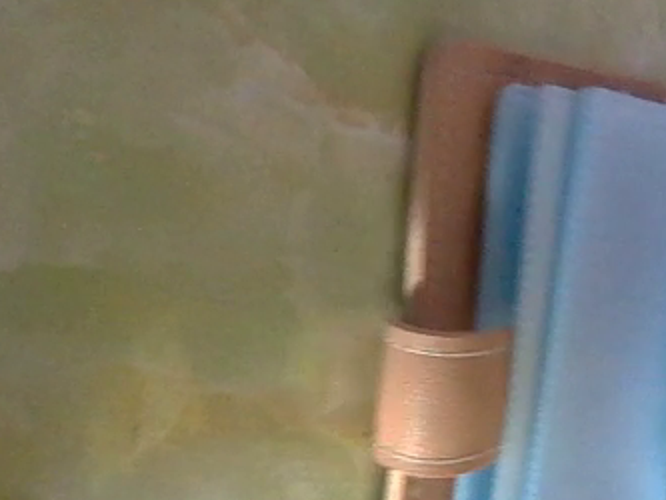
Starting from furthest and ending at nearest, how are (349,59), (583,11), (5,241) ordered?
(583,11), (349,59), (5,241)

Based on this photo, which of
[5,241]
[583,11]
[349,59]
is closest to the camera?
[5,241]

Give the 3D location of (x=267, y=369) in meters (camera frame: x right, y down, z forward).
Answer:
(-0.009, 0.017, 0.110)

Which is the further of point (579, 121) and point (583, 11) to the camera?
point (583, 11)

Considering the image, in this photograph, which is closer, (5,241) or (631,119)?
(5,241)

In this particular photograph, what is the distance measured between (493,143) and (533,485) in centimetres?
5.4

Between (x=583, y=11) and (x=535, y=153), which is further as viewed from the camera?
(x=583, y=11)

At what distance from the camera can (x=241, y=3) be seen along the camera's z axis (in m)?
0.101

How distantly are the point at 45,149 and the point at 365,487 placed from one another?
0.070m

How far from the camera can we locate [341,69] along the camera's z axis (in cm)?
11.0

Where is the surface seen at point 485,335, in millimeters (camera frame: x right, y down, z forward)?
(22, 12, 113)

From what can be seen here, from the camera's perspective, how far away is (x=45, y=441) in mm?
94

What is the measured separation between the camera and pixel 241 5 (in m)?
0.101

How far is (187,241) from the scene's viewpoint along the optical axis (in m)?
0.101

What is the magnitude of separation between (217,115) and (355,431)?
5.2cm

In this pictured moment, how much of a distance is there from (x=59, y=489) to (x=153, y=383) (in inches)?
0.66

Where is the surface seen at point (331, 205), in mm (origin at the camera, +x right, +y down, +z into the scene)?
(0, -6, 112)

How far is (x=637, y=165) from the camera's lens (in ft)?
0.393

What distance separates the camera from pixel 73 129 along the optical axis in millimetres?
92

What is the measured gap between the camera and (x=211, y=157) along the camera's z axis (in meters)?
0.101

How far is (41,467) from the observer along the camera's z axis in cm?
9.4

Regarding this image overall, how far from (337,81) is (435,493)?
0.067m
